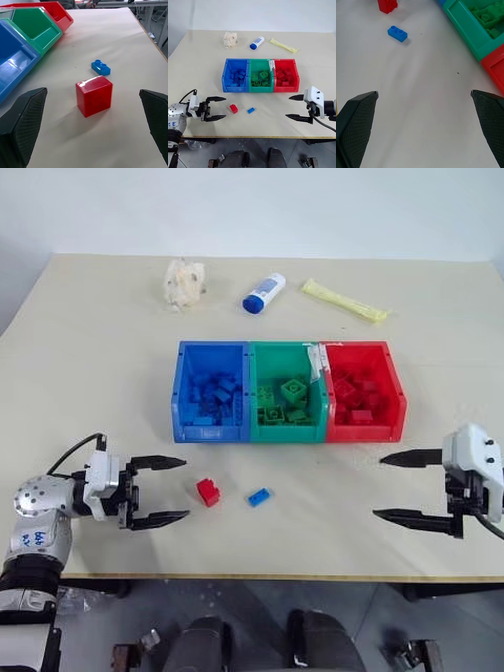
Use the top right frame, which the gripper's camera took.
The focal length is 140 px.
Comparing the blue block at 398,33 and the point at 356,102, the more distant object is the blue block at 398,33.
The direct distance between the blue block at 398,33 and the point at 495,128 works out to 20.5cm.
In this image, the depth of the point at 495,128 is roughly 7.4cm.
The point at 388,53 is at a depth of 22.7cm.
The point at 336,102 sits 17.7cm from the camera.
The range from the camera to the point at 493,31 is 22.4cm.
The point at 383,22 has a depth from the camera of 25.3cm.
